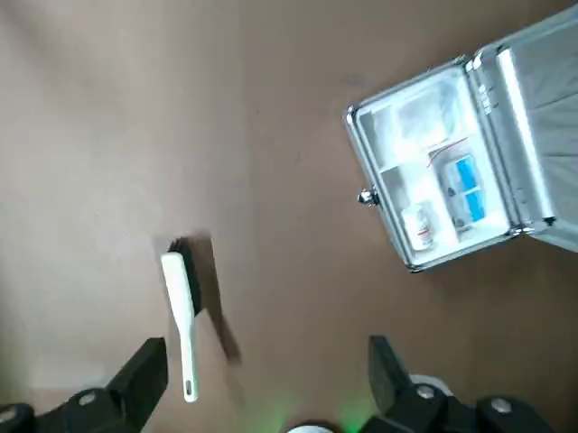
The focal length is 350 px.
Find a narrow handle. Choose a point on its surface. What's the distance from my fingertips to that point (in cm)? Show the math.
Where the fingertips would meet: at (271, 340), depth ~ 15.6 cm
Narrow handle: at (187, 352), depth ~ 62.5 cm
Ahead = object depth - fingertip depth = 62.5 - 15.6 = 46.9 cm
Right of the fingertips ~ -17.6 cm
Down from the fingertips ~ 18.7 cm
Total distance = sqrt(ahead**2 + right**2 + down**2) = sqrt(46.9**2 + (-17.6)**2 + 18.7**2) = 53.5 cm
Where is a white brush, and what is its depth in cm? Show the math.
Location: (173, 263)
Edge pixels: (172, 252), (196, 398)
Size in pixels = sqrt((196 - 172)**2 + (398 - 252)**2) = 148 px
Physical size ~ 27.2 cm
Depth = focal length * physical size / size in pixels = 350 * 27.2 / 148 = 64.3 cm
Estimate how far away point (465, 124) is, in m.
0.46
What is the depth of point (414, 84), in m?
0.44
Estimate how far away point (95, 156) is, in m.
0.61
